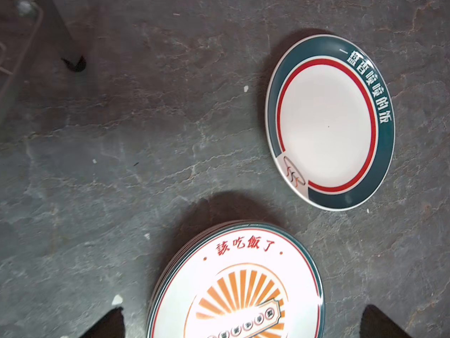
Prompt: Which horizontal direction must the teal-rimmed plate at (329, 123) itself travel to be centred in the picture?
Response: Left

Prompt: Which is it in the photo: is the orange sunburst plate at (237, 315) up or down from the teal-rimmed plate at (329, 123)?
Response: Down

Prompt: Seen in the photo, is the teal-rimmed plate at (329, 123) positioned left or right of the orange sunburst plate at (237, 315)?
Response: Right

